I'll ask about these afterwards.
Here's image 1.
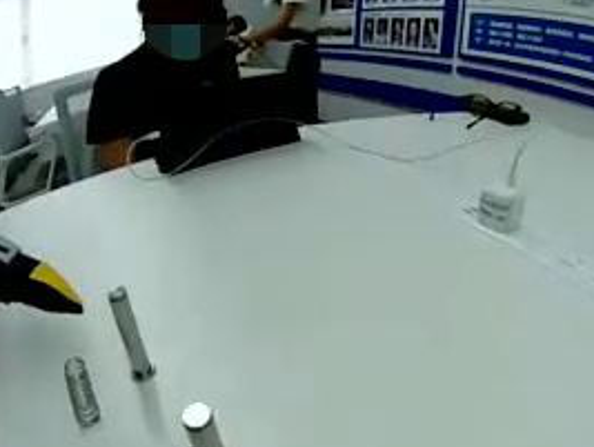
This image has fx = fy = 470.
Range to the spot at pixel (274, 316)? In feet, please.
1.0 feet.
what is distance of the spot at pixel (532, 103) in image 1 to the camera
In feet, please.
7.5 feet.
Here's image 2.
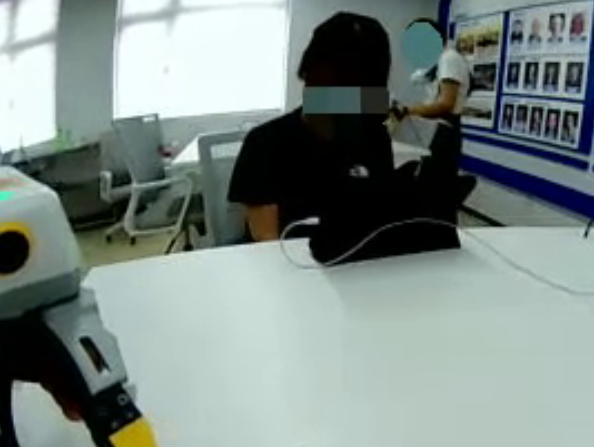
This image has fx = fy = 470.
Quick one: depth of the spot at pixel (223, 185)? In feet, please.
4.3 feet.
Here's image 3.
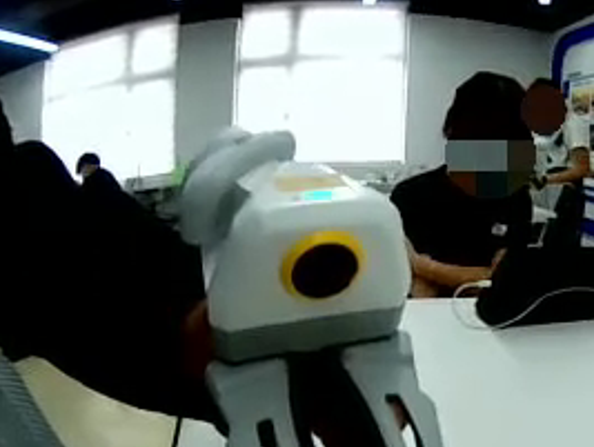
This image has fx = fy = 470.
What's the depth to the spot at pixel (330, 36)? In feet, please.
14.6 feet.
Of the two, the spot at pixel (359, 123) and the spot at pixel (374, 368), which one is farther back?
The spot at pixel (359, 123).
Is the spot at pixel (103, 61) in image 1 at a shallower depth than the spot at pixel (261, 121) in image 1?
No.
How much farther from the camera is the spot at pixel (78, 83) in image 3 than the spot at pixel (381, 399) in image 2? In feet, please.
14.3 feet.
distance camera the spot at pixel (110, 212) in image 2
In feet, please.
14.0 feet.
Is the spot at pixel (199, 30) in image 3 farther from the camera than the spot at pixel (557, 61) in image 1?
Yes.
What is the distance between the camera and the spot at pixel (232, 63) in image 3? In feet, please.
15.0 feet.
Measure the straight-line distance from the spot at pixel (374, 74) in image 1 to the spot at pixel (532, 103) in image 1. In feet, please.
5.0 feet.
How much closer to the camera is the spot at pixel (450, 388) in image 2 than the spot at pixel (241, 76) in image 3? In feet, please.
13.9 feet.
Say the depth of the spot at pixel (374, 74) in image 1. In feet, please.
11.7 feet.
